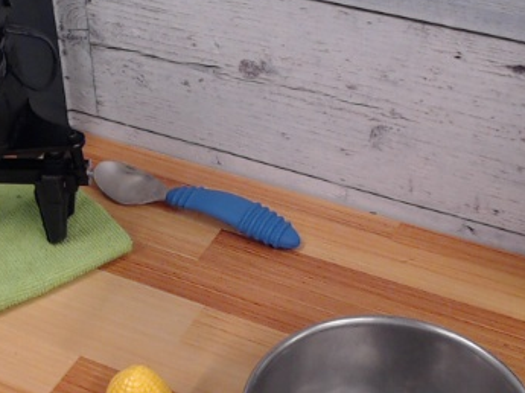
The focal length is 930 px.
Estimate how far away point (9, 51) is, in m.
0.474
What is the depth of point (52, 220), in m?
0.507
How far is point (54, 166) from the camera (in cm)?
48.6
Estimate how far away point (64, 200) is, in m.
0.495
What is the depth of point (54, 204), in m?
0.497
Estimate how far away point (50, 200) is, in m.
0.494
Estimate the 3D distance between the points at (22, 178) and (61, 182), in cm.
2.6
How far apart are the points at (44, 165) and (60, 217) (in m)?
0.031
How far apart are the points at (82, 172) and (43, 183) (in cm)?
2.2
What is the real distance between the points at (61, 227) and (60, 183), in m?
0.032
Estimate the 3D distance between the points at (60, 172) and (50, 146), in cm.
1.5
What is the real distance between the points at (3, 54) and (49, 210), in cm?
8.4
